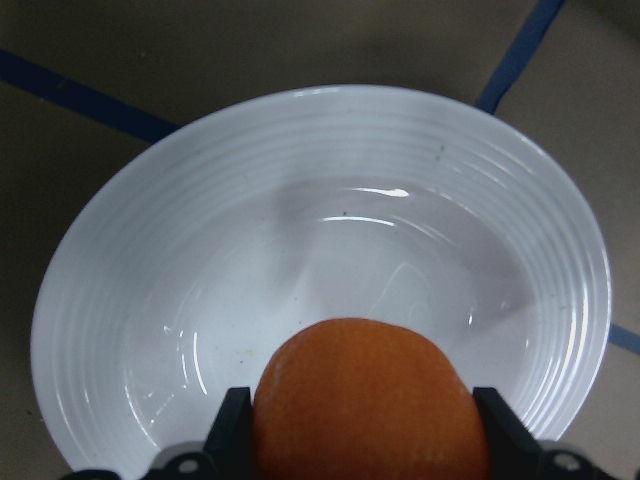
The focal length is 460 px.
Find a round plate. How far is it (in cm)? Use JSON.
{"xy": [292, 210], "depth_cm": 16.5}
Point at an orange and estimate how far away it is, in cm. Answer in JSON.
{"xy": [361, 399], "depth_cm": 12.0}
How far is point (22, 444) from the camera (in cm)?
21.8
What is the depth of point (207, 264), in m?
0.171
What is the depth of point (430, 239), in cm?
18.4
